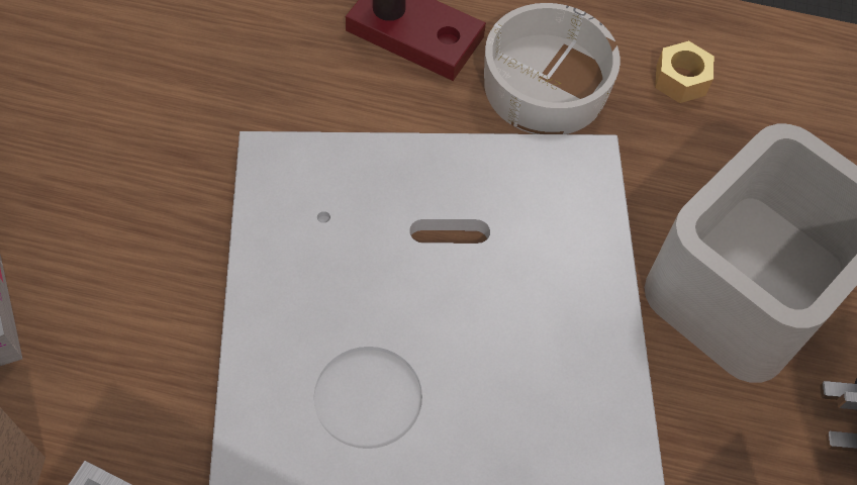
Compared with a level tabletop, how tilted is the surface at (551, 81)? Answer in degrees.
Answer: 0°
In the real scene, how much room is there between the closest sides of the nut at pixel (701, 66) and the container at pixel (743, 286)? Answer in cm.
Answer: 5.7 centimeters
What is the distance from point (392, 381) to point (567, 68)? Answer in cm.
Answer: 18.9 centimeters
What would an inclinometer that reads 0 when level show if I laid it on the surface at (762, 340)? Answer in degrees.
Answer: 90°
